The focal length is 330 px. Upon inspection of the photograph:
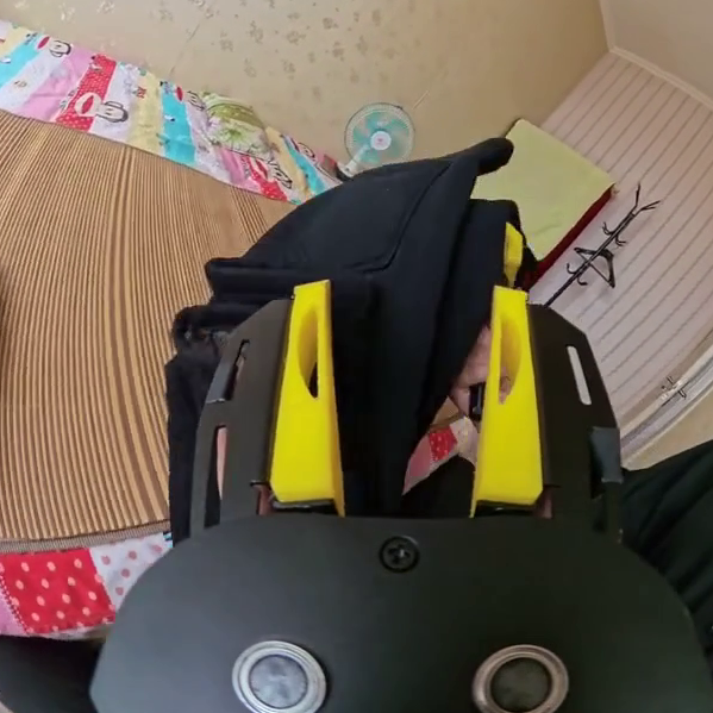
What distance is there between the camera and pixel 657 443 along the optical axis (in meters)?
1.254

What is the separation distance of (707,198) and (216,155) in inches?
126.14

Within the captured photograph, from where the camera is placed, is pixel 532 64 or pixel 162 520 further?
pixel 532 64

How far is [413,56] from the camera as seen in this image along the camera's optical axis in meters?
1.385

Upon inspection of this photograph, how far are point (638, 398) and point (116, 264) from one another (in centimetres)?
296.8

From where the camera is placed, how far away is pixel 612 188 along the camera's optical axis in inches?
68.76

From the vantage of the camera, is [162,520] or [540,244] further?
[540,244]

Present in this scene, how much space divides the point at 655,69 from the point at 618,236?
5.703 feet

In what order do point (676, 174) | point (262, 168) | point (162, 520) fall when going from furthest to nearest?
point (676, 174) → point (262, 168) → point (162, 520)

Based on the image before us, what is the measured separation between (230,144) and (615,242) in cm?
263.2

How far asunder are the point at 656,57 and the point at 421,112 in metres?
2.294

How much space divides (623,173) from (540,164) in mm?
738

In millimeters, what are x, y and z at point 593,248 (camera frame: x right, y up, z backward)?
(1831, 792, -2069)

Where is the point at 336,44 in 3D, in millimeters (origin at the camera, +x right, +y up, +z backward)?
(-178, 1522, -1206)

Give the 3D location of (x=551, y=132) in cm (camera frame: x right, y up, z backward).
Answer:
(168.4, 194.2, -215.8)

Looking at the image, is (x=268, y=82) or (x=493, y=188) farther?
(x=493, y=188)

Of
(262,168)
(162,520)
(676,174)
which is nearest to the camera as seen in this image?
(162,520)

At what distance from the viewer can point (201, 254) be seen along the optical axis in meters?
0.628

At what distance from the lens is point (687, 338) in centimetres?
167.2

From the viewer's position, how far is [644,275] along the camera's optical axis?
1.842 m

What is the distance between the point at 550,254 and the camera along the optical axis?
212.0 cm

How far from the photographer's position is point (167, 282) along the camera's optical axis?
1.734 feet

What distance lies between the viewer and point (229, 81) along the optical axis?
1.188 m
